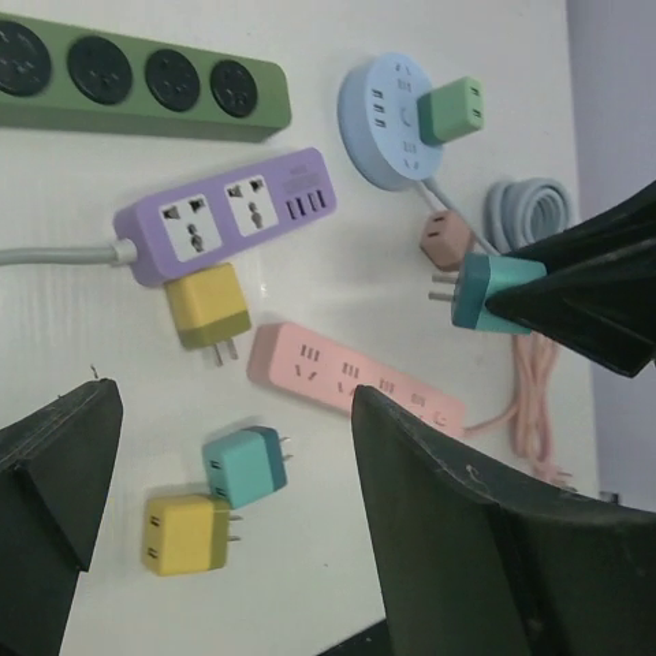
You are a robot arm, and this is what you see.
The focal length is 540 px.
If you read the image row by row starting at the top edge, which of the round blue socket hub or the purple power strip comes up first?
the round blue socket hub
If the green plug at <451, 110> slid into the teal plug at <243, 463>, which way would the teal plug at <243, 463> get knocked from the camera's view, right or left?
left
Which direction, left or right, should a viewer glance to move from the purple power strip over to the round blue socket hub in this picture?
right
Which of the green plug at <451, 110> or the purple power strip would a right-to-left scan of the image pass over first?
the green plug
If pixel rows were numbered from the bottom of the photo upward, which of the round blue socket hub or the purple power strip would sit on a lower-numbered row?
the purple power strip
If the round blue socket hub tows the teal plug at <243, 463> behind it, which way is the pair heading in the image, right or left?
right
